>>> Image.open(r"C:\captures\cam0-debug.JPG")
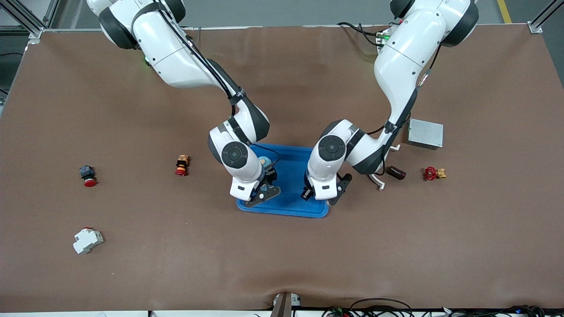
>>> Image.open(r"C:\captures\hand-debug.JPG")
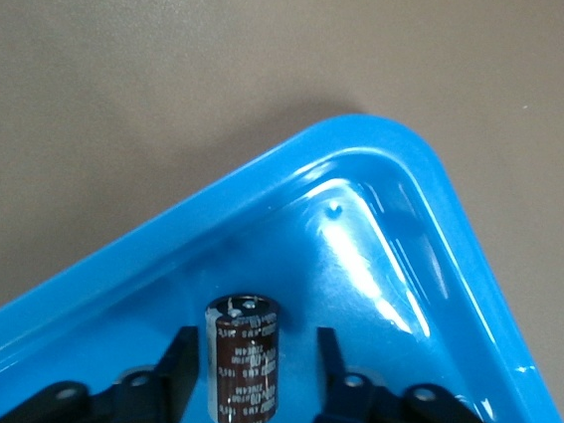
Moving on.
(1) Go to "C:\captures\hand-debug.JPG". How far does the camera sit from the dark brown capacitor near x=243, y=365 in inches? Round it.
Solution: The dark brown capacitor near x=243, y=365 has a depth from the camera of 6 inches.
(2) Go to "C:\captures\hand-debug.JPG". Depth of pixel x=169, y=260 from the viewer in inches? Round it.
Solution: Seen from the camera, pixel x=169, y=260 lies at a depth of 6 inches.
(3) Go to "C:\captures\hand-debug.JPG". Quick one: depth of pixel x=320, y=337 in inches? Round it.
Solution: From the lens, pixel x=320, y=337 is about 6 inches away.
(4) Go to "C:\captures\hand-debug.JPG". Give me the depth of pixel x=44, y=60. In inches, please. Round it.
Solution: The z-distance from the camera to pixel x=44, y=60 is 6 inches.
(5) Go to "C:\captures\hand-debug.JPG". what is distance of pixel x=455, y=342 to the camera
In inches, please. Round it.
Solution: The estimated depth of pixel x=455, y=342 from the camera is 7 inches.
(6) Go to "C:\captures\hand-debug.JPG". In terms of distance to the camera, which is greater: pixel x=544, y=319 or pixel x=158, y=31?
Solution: Checking pixel x=544, y=319 against pixel x=158, y=31, the farther from the camera turns out to be pixel x=544, y=319.
